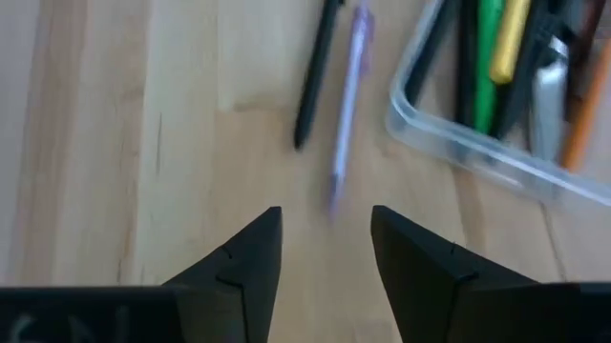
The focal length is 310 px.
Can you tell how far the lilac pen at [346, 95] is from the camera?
17.6 centimetres
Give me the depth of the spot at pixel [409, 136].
17.2 centimetres
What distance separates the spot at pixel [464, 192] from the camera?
16.4 centimetres
